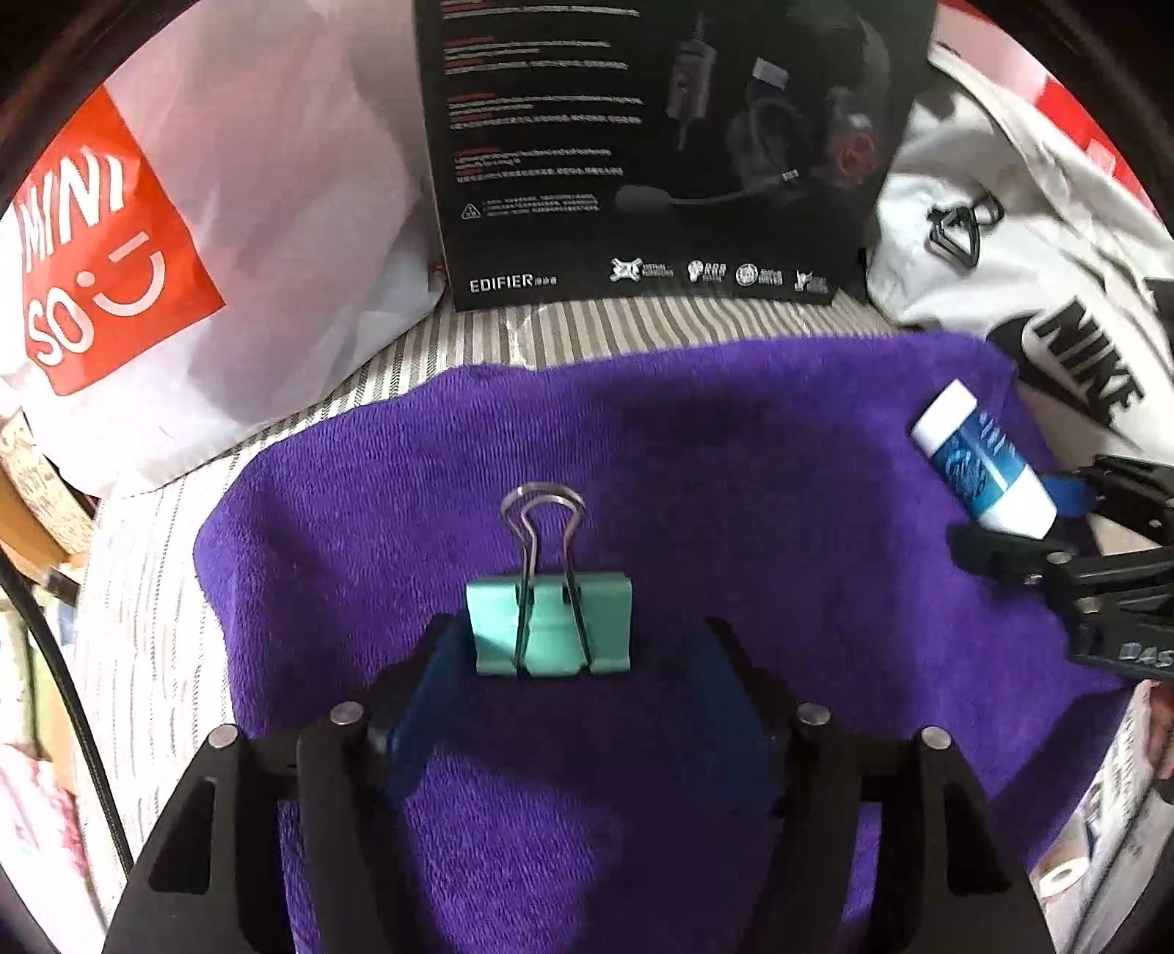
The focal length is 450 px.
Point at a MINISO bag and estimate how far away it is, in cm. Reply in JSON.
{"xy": [271, 216], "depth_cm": 8.4}
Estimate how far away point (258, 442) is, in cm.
15.8
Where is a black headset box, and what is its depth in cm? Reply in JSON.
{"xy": [613, 147], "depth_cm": 13.1}
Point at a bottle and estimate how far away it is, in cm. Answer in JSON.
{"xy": [960, 439], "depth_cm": 13.2}
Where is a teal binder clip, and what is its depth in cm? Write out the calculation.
Pixel: (569, 624)
Endpoints: (478, 579), (628, 579)
Size in the image = 628 - 478 = 150 px
Real size: about 3.7 cm
Distance = focal length * real size / size in the image = 450 * 3.7 / 150 = 11.1 cm
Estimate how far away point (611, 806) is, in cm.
10.0
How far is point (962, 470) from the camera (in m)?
0.134
